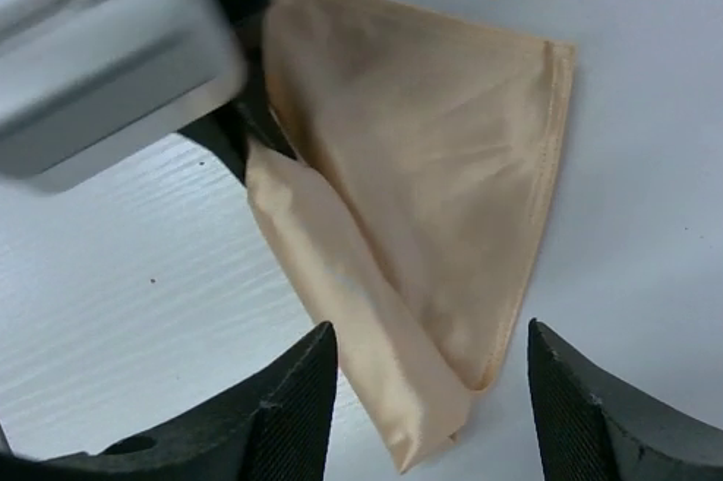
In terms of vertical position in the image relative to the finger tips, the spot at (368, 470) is further down.
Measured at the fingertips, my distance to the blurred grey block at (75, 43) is 10.2 centimetres.
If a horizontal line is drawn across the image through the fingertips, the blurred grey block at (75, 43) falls above it.
